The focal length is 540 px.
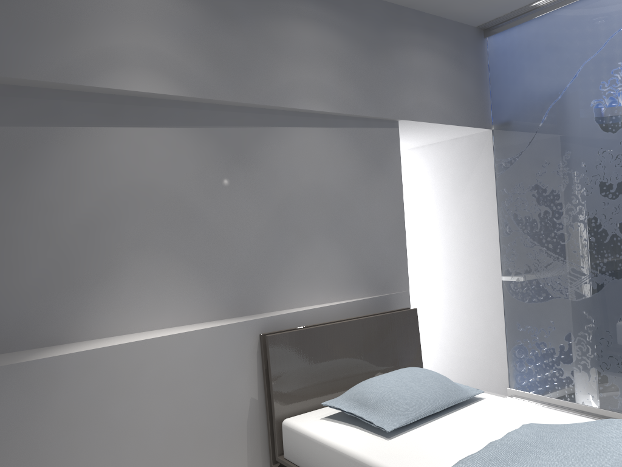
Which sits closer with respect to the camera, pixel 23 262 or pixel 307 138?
pixel 23 262

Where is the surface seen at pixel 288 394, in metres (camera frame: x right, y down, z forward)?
(-0.11, 0.79, 2.66)

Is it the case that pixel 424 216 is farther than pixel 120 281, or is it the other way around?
pixel 424 216

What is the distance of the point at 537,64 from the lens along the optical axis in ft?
12.1

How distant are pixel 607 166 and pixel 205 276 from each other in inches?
99.5

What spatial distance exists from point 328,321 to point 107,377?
1184mm

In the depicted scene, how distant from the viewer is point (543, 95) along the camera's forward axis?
144 inches

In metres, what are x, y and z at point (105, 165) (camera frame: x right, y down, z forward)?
(-0.93, -0.31, 2.43)

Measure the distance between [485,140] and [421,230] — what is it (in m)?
0.97

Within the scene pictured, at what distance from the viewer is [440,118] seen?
3689mm

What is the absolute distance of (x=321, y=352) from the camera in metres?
2.79

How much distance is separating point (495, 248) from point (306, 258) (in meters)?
1.75

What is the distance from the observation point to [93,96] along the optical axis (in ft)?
7.93

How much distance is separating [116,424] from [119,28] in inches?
67.3

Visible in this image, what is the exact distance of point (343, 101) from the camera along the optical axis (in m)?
3.17

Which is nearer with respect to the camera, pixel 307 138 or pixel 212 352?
pixel 212 352

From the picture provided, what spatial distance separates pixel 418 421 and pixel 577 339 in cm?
169

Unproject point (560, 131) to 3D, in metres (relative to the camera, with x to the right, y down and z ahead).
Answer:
(1.65, -0.67, 3.57)

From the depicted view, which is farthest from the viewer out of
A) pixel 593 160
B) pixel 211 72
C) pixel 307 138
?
pixel 593 160

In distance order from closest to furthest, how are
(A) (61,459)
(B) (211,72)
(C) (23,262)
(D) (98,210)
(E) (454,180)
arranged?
(A) (61,459), (C) (23,262), (D) (98,210), (B) (211,72), (E) (454,180)

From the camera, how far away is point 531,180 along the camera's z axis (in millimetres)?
3763

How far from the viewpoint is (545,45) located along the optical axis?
3625 mm

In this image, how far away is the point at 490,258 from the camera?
4.10 meters
